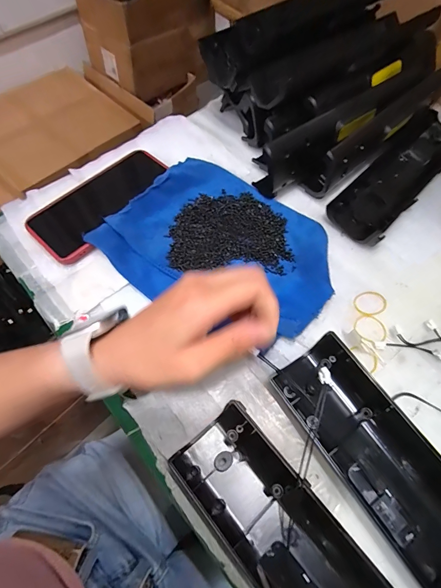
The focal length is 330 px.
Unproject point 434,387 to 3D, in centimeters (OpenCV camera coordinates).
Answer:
(19.6, 8.5, 29.6)

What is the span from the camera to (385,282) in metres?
0.34

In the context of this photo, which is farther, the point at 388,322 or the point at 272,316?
the point at 388,322

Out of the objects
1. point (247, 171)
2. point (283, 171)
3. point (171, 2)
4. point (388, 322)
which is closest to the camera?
point (388, 322)

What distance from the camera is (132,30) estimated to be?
121.6 cm

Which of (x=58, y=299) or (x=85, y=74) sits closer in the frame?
(x=58, y=299)

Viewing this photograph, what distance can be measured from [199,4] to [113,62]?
41.7 centimetres

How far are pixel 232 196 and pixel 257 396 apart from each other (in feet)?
0.75

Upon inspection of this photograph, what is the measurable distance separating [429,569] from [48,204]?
47.6 centimetres

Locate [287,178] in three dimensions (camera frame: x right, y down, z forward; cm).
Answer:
(7.7, -13.1, 37.4)

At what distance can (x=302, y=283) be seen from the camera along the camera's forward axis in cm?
33.0

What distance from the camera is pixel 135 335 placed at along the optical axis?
0.22 meters

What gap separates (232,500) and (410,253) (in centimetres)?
30.5

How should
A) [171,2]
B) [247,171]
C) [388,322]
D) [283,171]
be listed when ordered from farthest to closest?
[171,2], [247,171], [283,171], [388,322]

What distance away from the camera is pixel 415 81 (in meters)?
0.38

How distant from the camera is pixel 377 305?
1.074ft

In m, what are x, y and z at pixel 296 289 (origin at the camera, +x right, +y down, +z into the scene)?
(0.076, -0.005, 0.330)

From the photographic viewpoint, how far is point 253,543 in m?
0.24

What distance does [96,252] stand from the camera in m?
0.36

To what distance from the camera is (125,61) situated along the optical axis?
1.37m

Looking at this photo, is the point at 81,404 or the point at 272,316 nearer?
the point at 272,316

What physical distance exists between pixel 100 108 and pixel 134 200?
145.9 centimetres

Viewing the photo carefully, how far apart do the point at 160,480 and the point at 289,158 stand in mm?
425
